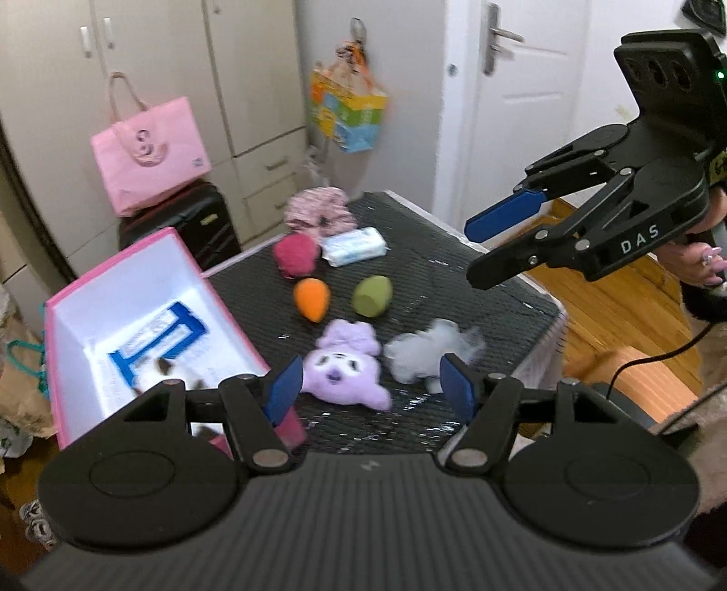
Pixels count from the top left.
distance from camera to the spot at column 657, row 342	107cm
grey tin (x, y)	not in view
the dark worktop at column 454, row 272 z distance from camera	47cm
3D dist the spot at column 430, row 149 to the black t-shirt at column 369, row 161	black t-shirt not visible
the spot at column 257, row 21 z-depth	87cm
